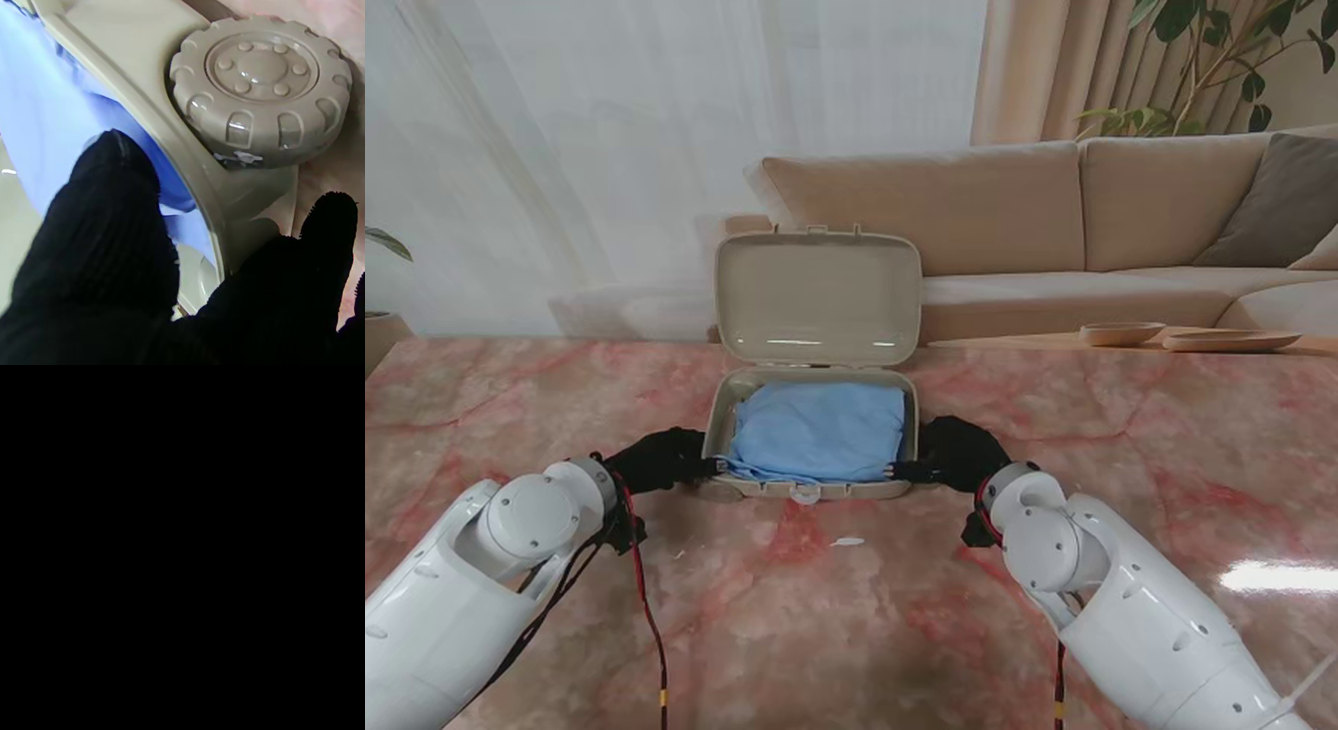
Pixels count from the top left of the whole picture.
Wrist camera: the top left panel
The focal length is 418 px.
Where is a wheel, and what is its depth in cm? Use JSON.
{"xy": [261, 87], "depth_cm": 11.3}
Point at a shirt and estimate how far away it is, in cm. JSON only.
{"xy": [21, 76], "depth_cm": 15.1}
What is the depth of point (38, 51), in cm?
13.4
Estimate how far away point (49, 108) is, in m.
0.146
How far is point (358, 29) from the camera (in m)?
0.131
